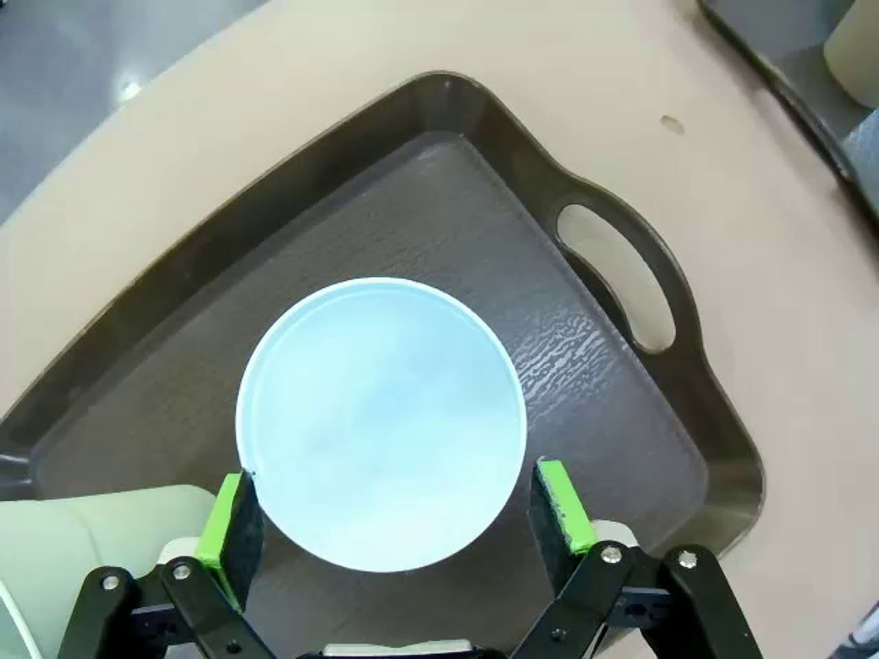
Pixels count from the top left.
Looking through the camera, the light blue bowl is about 7.3 inches away.
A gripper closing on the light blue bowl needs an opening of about 4.4 inches.
